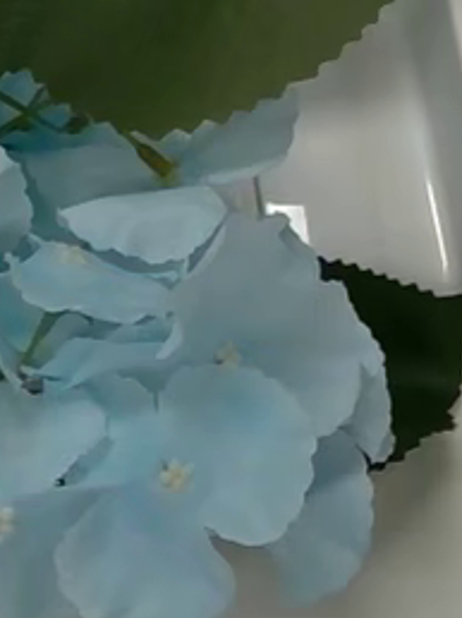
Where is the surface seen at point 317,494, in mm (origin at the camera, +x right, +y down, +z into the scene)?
(18, 38, 191)

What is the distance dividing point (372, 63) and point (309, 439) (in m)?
0.15

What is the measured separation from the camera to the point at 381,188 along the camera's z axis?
0.901 feet

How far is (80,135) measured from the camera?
18.8cm

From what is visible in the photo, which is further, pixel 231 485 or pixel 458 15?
pixel 458 15

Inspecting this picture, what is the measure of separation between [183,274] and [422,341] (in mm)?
88

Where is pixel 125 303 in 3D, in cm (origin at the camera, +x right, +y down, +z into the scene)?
(-1.9, -0.1, 17.2)

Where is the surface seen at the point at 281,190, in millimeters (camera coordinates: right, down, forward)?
(14, -34, 275)

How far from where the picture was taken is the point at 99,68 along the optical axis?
165mm

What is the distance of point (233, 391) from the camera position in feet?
0.57

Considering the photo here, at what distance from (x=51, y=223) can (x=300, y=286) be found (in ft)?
0.17

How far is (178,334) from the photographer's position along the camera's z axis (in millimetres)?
173

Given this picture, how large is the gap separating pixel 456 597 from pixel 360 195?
0.12 metres

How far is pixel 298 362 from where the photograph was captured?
0.18 metres

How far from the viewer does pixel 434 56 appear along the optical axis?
270 millimetres

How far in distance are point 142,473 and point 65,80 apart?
2.78 inches

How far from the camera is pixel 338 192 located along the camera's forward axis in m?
0.27

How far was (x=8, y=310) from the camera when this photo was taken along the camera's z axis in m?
0.17

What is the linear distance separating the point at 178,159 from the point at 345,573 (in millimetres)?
93

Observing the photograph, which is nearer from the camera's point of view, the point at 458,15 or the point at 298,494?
the point at 298,494
